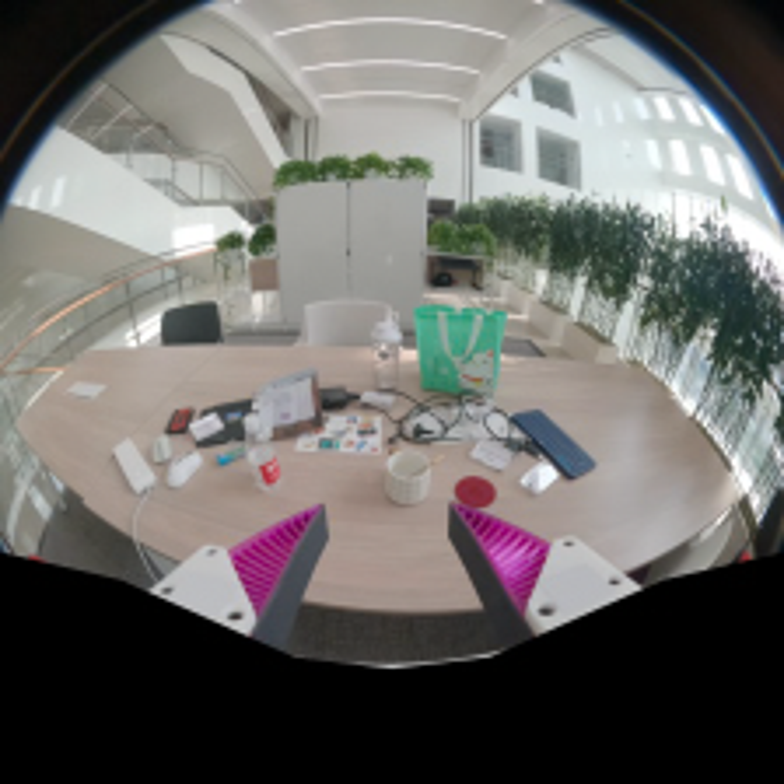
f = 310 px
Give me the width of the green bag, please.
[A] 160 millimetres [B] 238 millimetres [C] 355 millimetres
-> [B] 238 millimetres
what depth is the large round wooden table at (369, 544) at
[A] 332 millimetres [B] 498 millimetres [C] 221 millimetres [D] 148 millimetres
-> [B] 498 millimetres
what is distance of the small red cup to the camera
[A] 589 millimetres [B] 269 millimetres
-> [A] 589 millimetres
